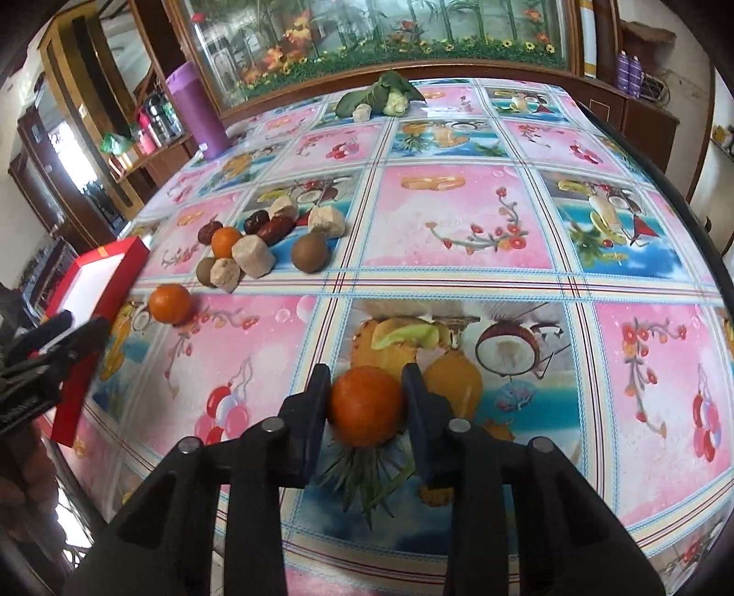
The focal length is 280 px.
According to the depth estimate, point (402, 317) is 149 millimetres from the camera.
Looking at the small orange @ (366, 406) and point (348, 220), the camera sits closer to the small orange @ (366, 406).
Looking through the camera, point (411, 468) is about 102 millimetres away.
